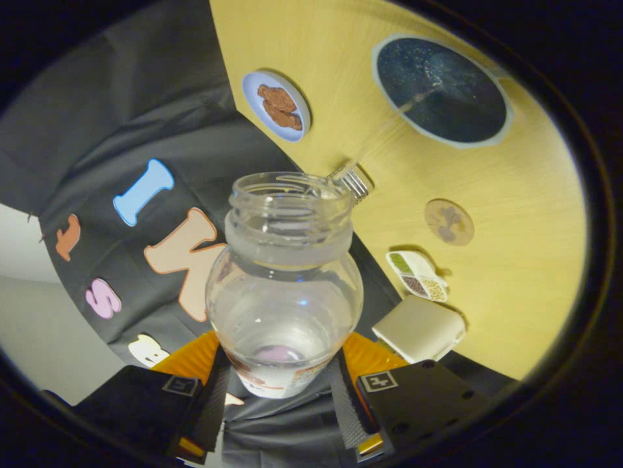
Question: I want the one farther from the camera, pixel (272, 267) or pixel (350, 106).
Answer: pixel (350, 106)

Question: So how far is pixel (272, 267) from pixel (420, 275)? (in millimetres) A rough figure will do. Just the number.
Answer: 430

Question: At what distance from the camera does pixel (448, 162) appear? (in millimetres) A rough figure will do. Just the number.
Answer: 202

Question: distance camera pixel (420, 275)
(in millimetres) A rough figure will do. Just the number.
Answer: 409

Question: which one is more distant pixel (110, 299) or pixel (370, 216)
Answer: pixel (110, 299)

Question: Estimate the distance between the camera and pixel (229, 344). (in millimetres) A rough figure will do. Just the number.
Answer: 75

